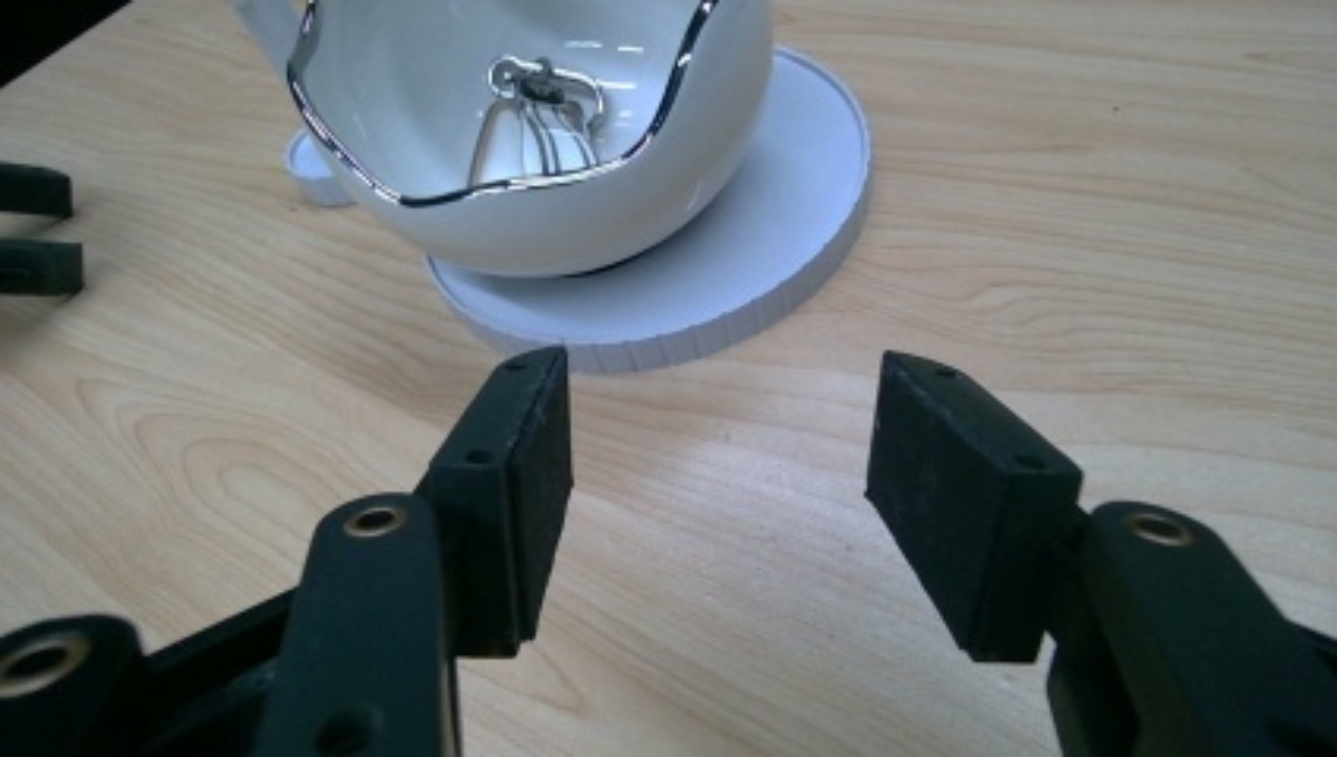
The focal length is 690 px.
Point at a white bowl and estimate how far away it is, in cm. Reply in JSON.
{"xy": [531, 184], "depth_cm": 16.6}
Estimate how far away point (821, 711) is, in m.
0.153
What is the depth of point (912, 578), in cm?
16.5
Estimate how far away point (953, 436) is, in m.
0.081
